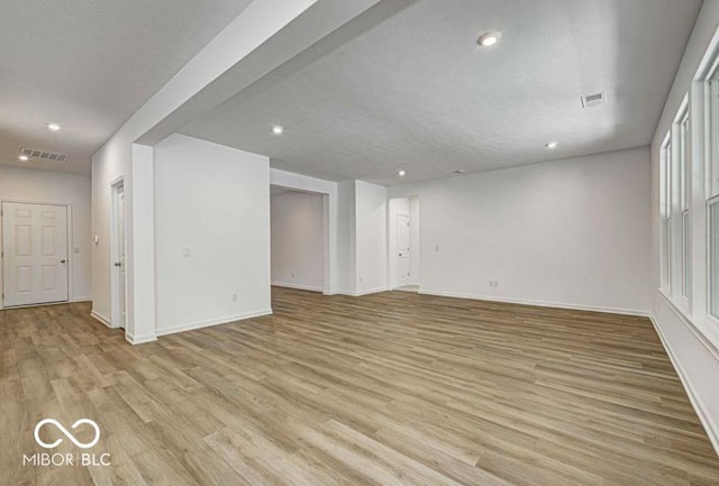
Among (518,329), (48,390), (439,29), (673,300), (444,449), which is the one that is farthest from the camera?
(518,329)

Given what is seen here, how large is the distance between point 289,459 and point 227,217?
3.97 m

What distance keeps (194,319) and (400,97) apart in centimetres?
405

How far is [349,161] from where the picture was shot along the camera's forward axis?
5910mm

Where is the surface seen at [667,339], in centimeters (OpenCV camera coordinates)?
(337, 106, 356)

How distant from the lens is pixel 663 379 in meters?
2.85

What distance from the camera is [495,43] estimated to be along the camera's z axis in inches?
96.2

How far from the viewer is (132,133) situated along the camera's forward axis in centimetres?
394

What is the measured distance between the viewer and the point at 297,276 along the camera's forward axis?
29.8ft

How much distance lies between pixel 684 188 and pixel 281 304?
6.07 meters

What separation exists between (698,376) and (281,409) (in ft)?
9.97

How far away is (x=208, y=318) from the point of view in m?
4.84

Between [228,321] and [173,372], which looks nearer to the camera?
[173,372]

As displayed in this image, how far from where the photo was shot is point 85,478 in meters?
1.71

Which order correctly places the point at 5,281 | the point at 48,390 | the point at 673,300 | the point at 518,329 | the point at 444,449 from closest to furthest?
the point at 444,449 < the point at 48,390 < the point at 673,300 < the point at 518,329 < the point at 5,281

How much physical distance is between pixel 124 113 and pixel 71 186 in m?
4.43

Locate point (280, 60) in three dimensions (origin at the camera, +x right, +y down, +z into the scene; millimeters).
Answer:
(-538, -1243, 2211)

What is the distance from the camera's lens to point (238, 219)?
17.1ft

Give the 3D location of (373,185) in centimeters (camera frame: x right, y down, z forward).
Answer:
(35, -144, 821)

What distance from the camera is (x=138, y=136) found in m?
3.76

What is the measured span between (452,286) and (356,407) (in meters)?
5.40

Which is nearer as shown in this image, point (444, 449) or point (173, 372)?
point (444, 449)
